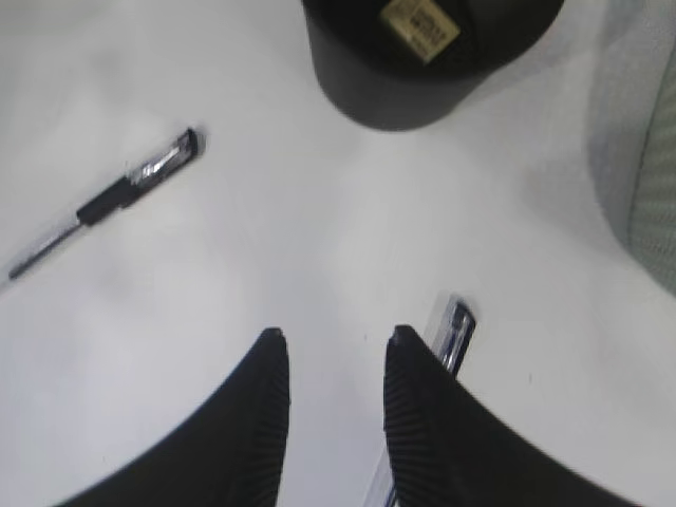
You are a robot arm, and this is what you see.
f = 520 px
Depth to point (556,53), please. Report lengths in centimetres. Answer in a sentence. From the lens, point (556,53) is about 25.0 centimetres away.
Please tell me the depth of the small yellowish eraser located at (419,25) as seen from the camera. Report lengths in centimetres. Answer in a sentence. The small yellowish eraser located at (419,25) lies at roughly 23.4 centimetres from the camera.
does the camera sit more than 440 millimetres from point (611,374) No.
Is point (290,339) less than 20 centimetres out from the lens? No.
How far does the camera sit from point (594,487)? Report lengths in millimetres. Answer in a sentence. The distance from the camera to point (594,487) is 63 millimetres.
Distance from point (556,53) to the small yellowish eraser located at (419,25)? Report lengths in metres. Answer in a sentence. Taking depth into account, the small yellowish eraser located at (419,25) and point (556,53) are 0.070 metres apart.
